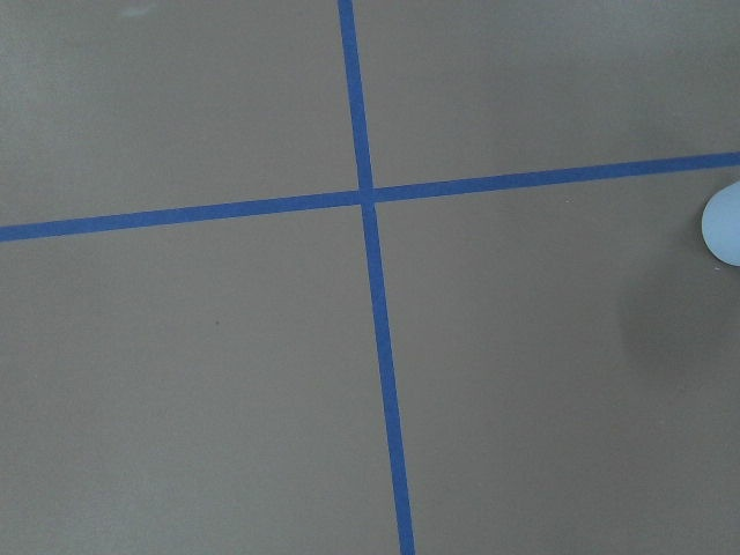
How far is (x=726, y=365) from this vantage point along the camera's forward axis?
1.257 feet

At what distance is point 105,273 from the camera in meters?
0.363

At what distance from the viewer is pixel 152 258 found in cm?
36.5

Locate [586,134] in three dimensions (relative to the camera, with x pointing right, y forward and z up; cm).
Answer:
(15.4, 38.1, 10.3)

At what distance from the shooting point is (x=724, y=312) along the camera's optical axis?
15.11 inches

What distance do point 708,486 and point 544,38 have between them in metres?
0.340

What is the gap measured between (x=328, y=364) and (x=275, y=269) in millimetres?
75

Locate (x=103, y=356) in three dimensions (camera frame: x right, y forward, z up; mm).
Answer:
(-180, 362, -52)

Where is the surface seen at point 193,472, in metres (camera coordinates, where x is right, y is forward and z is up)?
(-0.119, 0.363, -0.130)

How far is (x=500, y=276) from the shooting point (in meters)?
0.377

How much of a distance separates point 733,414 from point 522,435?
155mm

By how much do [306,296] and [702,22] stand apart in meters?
0.347

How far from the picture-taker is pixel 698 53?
1.265 ft

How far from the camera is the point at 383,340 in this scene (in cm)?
37.2

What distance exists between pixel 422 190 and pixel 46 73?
0.269m

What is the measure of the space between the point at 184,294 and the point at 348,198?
0.426 ft

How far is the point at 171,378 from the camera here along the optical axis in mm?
364

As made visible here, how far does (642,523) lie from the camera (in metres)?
0.378
